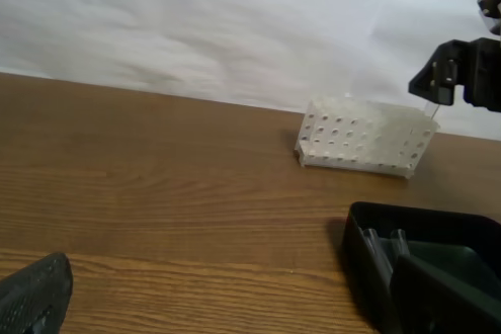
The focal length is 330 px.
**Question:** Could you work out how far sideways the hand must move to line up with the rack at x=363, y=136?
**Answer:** Probably 18.0 cm to the right.

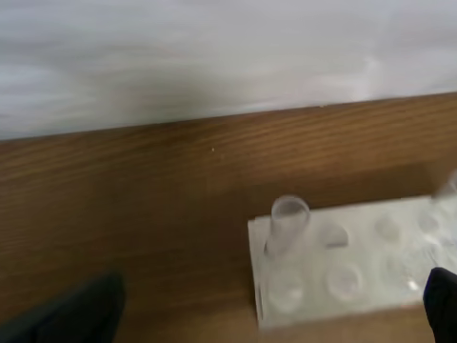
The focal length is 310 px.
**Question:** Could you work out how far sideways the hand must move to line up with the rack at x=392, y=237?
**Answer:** Probably 6.3 cm to the right.

